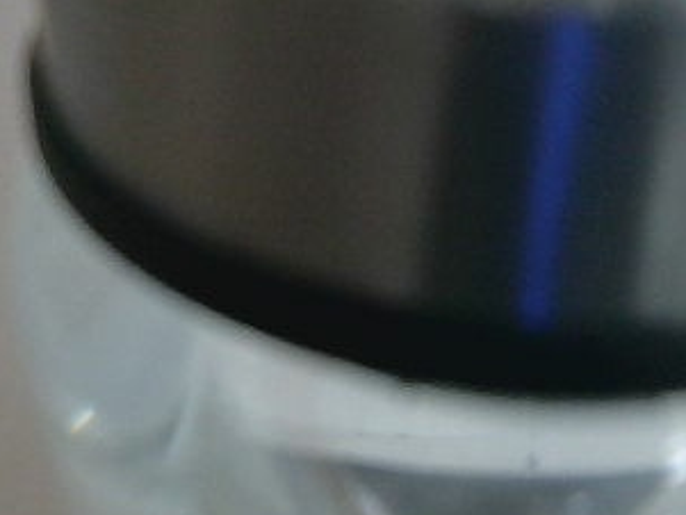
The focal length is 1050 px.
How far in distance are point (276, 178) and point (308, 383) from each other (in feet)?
0.194

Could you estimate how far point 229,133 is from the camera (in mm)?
305

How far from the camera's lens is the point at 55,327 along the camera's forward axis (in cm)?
38.7

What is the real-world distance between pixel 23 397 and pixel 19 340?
24mm

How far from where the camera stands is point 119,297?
0.329 m

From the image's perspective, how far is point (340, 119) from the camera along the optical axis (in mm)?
300

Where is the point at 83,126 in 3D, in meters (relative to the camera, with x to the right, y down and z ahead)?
(-0.084, -0.042, 0.334)

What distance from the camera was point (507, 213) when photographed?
31.1cm

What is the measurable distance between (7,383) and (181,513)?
0.149 m

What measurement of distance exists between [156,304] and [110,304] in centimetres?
2.8

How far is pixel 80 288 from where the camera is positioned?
0.362m

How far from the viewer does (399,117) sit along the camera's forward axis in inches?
11.80

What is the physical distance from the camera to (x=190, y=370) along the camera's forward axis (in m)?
0.309

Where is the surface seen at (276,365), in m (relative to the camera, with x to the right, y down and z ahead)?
(-0.019, 0.031, 0.301)

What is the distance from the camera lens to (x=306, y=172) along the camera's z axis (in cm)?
30.3

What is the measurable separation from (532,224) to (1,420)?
229 mm

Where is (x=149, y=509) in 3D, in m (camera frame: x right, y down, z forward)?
(-0.058, 0.074, 0.317)
